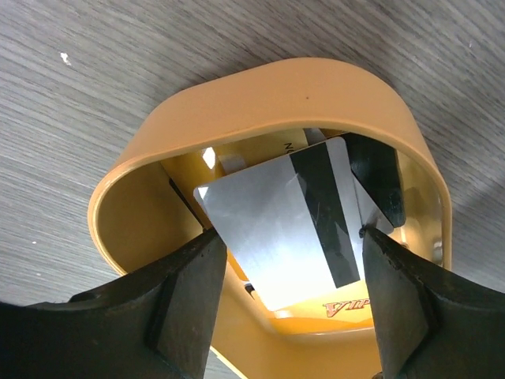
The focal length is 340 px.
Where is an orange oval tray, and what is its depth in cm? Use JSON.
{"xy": [279, 95], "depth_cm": 8.3}
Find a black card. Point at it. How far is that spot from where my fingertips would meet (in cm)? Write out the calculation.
Where the fingertips would meet: pixel (293, 232), depth ~ 14.9 cm
Black card: pixel (374, 170), depth ~ 12.0 cm
Forward = object depth - fingertip depth = 12.0 - 14.9 = -2.9 cm
Right of the fingertips ~ 2.9 cm
Down from the fingertips ~ -2.5 cm
Distance = sqrt(forward**2 + right**2 + down**2) = sqrt((-2.9)**2 + 2.9**2 + (-2.5)**2) = 4.8 cm
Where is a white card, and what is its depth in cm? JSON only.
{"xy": [279, 220], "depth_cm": 13.0}
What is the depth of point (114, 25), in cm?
9.8
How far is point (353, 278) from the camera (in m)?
0.154
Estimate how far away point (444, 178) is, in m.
0.138
